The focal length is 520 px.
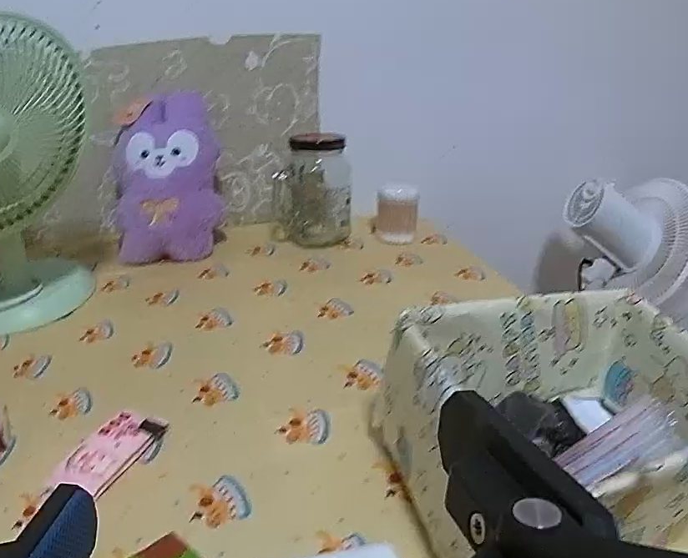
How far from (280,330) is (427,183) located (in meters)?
0.452

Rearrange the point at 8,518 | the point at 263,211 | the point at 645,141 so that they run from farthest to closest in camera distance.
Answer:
the point at 645,141 > the point at 263,211 > the point at 8,518

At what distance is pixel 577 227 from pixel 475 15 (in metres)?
0.375

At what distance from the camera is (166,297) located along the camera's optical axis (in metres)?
0.540

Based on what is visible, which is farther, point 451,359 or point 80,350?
point 80,350

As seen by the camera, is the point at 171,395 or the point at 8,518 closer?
the point at 8,518

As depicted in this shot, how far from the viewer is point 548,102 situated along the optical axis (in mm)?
835

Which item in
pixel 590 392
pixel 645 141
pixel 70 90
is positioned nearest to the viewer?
pixel 590 392

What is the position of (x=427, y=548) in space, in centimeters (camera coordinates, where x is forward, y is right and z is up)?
(26.0, 5.1, -15.0)

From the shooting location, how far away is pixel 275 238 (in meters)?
0.712

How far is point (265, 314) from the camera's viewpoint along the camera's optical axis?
1.672 feet

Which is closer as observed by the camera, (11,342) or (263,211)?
(11,342)

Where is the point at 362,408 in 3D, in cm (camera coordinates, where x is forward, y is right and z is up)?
(37.6, 1.5, -9.6)

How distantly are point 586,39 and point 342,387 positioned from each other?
0.811 meters

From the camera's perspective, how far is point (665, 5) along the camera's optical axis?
2.674 ft

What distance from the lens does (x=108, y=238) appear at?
0.686 m

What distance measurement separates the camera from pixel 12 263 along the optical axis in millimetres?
496

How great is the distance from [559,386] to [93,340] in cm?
41.6

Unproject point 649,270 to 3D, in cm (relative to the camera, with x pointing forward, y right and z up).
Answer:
(75.2, 51.0, 3.0)

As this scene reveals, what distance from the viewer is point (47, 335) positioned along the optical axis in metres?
0.458

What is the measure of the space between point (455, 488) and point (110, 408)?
34.9 cm

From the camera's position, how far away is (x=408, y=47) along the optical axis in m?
0.730
